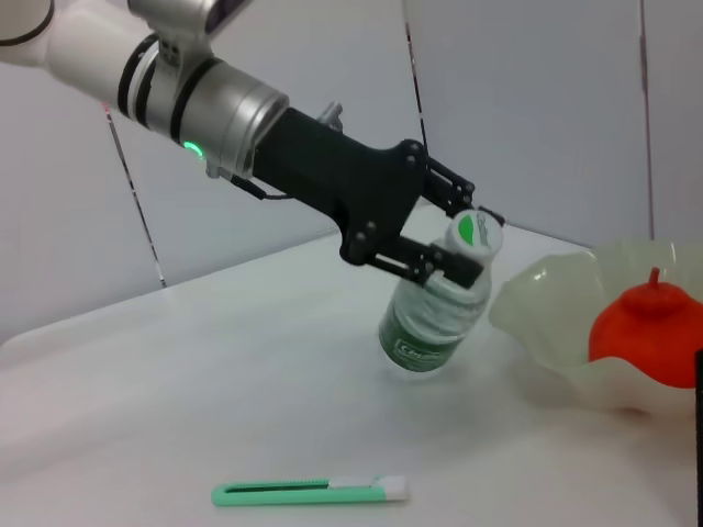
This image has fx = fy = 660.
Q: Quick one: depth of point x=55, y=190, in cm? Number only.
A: 79.5
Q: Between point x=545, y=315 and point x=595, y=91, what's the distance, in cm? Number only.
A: 24.2
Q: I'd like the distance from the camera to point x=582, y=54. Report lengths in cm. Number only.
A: 63.4
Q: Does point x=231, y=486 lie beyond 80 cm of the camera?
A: no
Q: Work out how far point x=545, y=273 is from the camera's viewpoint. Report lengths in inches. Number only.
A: 21.6
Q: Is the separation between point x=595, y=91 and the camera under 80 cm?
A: yes
